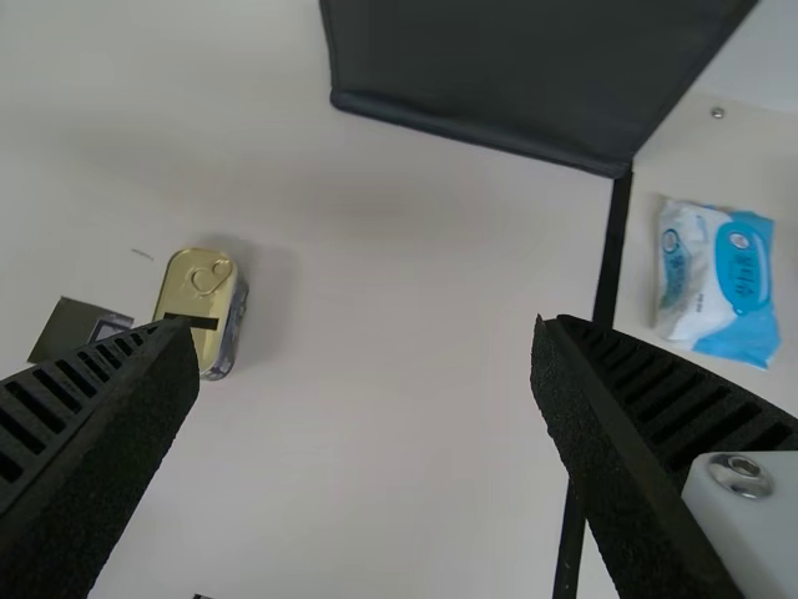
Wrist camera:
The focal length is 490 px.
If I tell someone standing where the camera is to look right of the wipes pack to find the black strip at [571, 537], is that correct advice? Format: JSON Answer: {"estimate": "no"}
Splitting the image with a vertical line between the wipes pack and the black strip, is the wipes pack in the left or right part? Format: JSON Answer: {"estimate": "right"}
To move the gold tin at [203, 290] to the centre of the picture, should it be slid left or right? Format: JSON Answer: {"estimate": "right"}
